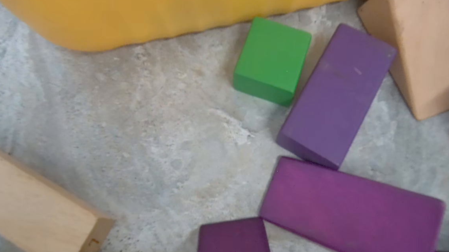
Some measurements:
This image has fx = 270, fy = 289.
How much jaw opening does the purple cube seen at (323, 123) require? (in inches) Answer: About 1.1 inches across.
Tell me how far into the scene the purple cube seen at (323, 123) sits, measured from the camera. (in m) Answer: Depth: 0.113 meters.
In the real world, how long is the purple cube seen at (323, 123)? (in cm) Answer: I'd guess 6.2 centimeters.
